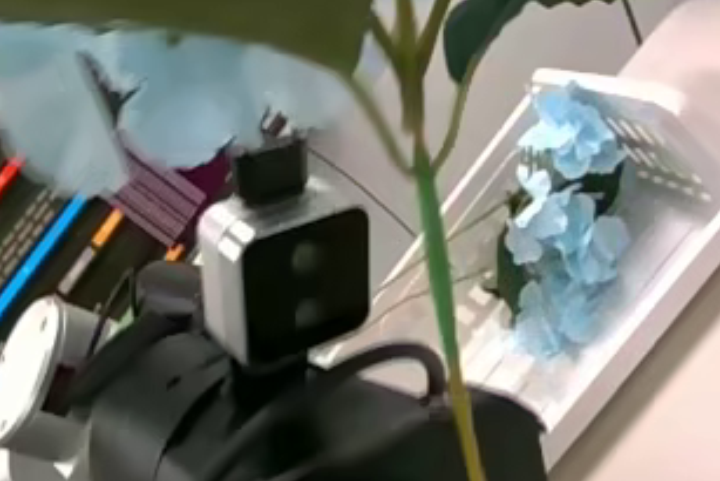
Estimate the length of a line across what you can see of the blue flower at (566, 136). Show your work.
Actual span: about 8.2 cm
Edge pixels: (535, 105), (603, 173)
Span in pixels = sqrt((603 - 535)^2 + (173 - 105)^2) = 96 px
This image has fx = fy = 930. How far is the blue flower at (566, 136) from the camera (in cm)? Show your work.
Distance from the camera = focal length * actual span / span in pixels = 930 * 8.2 / 96 = 79.4 cm
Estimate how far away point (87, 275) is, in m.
2.188
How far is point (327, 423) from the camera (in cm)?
25.5
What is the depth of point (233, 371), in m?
0.288
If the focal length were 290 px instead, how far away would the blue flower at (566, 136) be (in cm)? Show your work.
Distance from the camera = focal length * actual span / span in pixels = 290 * 8.2 / 96 = 24.8 cm
